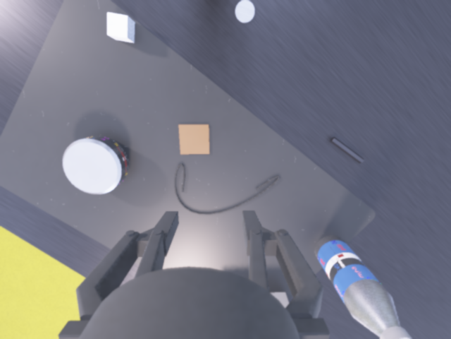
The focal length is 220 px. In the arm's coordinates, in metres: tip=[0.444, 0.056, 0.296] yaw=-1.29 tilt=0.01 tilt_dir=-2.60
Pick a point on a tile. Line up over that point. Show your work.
Tile: at (194, 138)
Spot straight below the gripper: (217, 152)
Gap right in the image ≈ -0.036 m
Gap up in the image ≈ 0.023 m
Image right, in the arm's axes = (cos(yaw), sin(yaw)) = (cos(-1.29), sin(-1.29)) = (0.277, -0.961)
Image up, in the arm's axes = (-sin(yaw), cos(yaw)) = (0.961, 0.277)
Move = gap right · image right + gap up · image up = -0.036 · (0.277, -0.961) + 0.023 · (0.961, 0.277) = (0.012, 0.041) m
New position = tip + move = (0.444, 0.056) + (0.012, 0.041) = (0.456, 0.097) m
Length of the move = √(0.012² + 0.041²) = 0.043 m
Already lined up (within 0.02 m)? 0.043 ≥ 0.02, so no
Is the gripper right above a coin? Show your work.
Coin: at (244, 11)
Spot straight below the gripper: (217, 152)
Gap right in the image ≈ 0.039 m
Gap up in the image ≈ 0.193 m
Image right, in the arm's axes = (cos(yaw), sin(yaw)) = (cos(-1.29), sin(-1.29)) = (0.277, -0.961)
Image up, in the arm's axes = (-sin(yaw), cos(yaw)) = (0.961, 0.277)
Move = gap right · image right + gap up · image up = 0.039 · (0.277, -0.961) + 0.193 · (0.961, 0.277) = (0.196, 0.016) m
New position = tip + move = (0.444, 0.056) + (0.196, 0.016) = (0.640, 0.072) m
Length of the move = √(0.196² + 0.016²) = 0.197 m
Lined up (within 0.02 m)? 0.197 ≥ 0.02, so no
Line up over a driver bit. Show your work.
Driver bit: at (347, 150)
Spot straight below the gripper: (217, 152)
Gap right in the image ≈ 0.202 m
Gap up in the image ≈ 0.005 m
Image right, in the arm's axes = (cos(yaw), sin(yaw)) = (cos(-1.29), sin(-1.29)) = (0.277, -0.961)
Image up, in the arm's axes = (-sin(yaw), cos(yaw)) = (0.961, 0.277)
Move = gap right · image right + gap up · image up = 0.202 · (0.277, -0.961) + 0.005 · (0.961, 0.277) = (0.061, -0.193) m
New position = tip + move = (0.444, 0.056) + (0.061, -0.193) = (0.505, -0.137) m
Length of the move = √(0.061² + (-0.193)²) = 0.202 m
Already lined up (within 0.02 m)? 0.202 ≥ 0.02, so no
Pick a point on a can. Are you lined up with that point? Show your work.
Can: at (95, 164)
Spot straight below the gripper: (217, 152)
Gap right in the image ≈ -0.176 m
Gap up in the image ≈ -0.008 m
Image right, in the arm's axes = (cos(yaw), sin(yaw)) = (cos(-1.29), sin(-1.29)) = (0.277, -0.961)
Image up, in the arm's axes = (-sin(yaw), cos(yaw)) = (0.961, 0.277)
Move = gap right · image right + gap up · image up = -0.176 · (0.277, -0.961) + (-0.008) · (0.961, 0.277) = (-0.056, 0.167) m
New position = tip + move = (0.444, 0.056) + (-0.056, 0.167) = (0.388, 0.223) m
Length of the move = √((-0.056)² + 0.167²) = 0.176 m
Lined up (within 0.02 m)? 0.176 ≥ 0.02, so no
